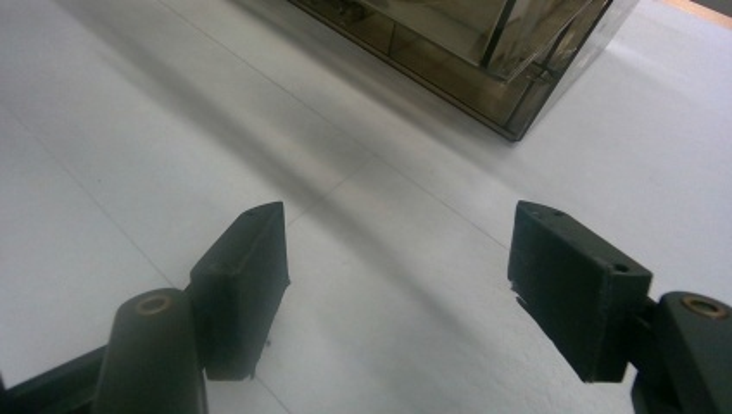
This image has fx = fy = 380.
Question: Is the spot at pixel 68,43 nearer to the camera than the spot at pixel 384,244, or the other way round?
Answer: spot at pixel 384,244

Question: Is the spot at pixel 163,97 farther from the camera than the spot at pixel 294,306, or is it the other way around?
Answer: spot at pixel 163,97

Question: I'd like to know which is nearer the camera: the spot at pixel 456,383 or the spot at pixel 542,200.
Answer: spot at pixel 456,383

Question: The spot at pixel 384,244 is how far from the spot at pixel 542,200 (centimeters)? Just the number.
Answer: 7.6

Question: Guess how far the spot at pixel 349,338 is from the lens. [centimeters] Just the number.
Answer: 12.0

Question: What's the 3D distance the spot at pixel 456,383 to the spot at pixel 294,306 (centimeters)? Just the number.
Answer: 5.7

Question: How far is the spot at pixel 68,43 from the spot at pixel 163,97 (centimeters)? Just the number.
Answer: 6.1

